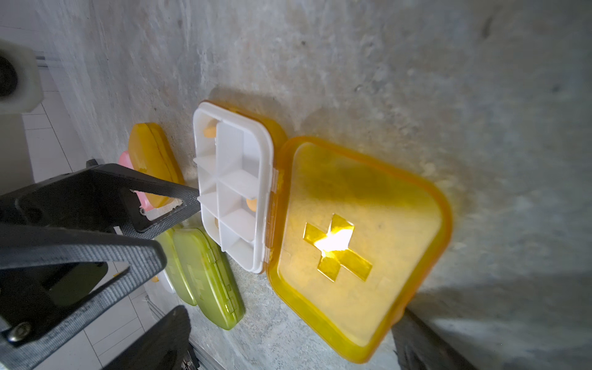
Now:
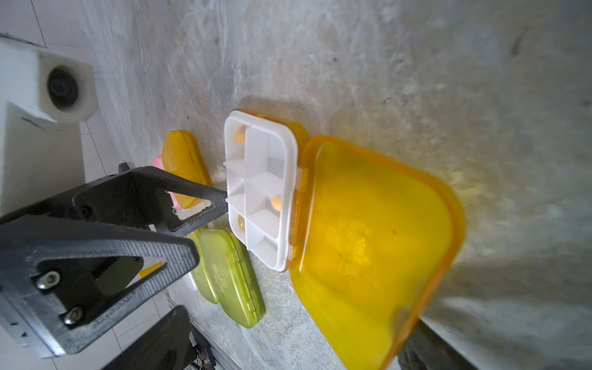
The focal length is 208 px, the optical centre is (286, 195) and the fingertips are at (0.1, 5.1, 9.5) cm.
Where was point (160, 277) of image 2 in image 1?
[123, 283]
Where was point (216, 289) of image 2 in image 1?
[194, 291]
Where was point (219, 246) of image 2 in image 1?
[194, 246]
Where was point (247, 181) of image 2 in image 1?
[219, 180]
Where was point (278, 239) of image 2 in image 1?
[254, 241]
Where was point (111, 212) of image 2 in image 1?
[66, 215]
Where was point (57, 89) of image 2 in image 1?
out of view
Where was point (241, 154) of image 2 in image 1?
[212, 150]
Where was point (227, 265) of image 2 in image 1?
[202, 266]
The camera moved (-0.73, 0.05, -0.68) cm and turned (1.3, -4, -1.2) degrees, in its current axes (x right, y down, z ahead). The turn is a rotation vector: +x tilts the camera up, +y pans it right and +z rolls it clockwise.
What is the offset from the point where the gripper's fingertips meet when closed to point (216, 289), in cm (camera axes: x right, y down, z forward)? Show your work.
Same point in image 1: (194, 291)
Lens distortion: small
Corrected for the turn = (194, 291) rotated by (-1.3, 4, 1.2) degrees = (208, 292)
Parallax in x = 208 − 216 = -8 px, too small to triangulate
Depth by eye ≈ 23.5 cm
Right of the camera ≈ -7.9 cm
Down from the camera ≈ 9.8 cm
From the fingertips = (right, down, depth) − fingertips = (-7.9, 9.8, 23.5) − (0.1, 5.1, 9.5) = (-8.0, 4.7, 14.0) cm
Is that point where the fingertips would close? no
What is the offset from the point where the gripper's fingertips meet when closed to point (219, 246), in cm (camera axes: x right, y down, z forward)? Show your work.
Same point in image 1: (194, 246)
Lens distortion: small
Corrected for the turn = (194, 246) rotated by (-1.3, 4, 1.2) degrees = (209, 248)
Parallax in x = 209 − 219 = -10 px
Pixels from centre = 209 − 286 = -77 px
Depth = (focal length × move right − pixels from centre × move ahead) ÷ parallax = (208 × (-0.73) − (-77) × (-0.68)) ÷ (-10) = (-151.84 − 52.36) ÷ (-10) = -204.2 ÷ (-10) = 20.4 cm
Right of the camera ≈ -6.5 cm
Down from the camera ≈ 4.6 cm
From the fingertips = (right, down, depth) − fingertips = (-6.5, 4.6, 20.4) − (0.1, 5.1, 9.5) = (-6.6, -0.5, 10.9) cm
Is that point where the fingertips would close? no
